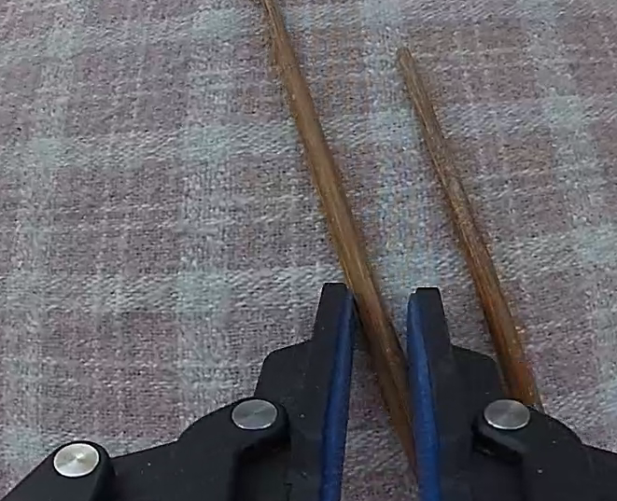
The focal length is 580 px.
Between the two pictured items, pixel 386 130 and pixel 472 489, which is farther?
pixel 386 130

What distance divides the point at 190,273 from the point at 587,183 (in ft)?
0.34

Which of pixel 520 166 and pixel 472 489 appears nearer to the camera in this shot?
pixel 472 489

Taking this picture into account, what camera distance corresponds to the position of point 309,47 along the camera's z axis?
0.15 m

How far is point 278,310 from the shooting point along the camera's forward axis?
5.20 inches

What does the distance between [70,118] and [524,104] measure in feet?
0.41

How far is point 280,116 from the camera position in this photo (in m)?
0.15

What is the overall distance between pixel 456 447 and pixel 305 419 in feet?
0.07

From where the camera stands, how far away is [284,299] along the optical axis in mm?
133

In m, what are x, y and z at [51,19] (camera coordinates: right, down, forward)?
(-0.085, -0.070, 0.162)

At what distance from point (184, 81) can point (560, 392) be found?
4.94 inches

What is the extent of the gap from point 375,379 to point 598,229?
0.07 m

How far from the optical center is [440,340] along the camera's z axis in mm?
103

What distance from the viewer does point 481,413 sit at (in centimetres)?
8.1

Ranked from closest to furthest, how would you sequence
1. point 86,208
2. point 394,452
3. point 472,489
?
point 472,489, point 394,452, point 86,208

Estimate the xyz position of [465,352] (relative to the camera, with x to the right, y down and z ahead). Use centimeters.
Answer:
(2.8, 1.9, 10.0)

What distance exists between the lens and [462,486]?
0.237 feet

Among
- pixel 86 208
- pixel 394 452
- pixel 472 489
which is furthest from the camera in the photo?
pixel 86 208

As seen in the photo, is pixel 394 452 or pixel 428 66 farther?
pixel 428 66

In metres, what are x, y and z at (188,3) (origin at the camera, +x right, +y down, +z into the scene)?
(-0.038, -0.073, 0.160)

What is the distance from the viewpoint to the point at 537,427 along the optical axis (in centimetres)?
7.7

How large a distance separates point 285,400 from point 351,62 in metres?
0.10

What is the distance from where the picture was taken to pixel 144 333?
0.13 metres
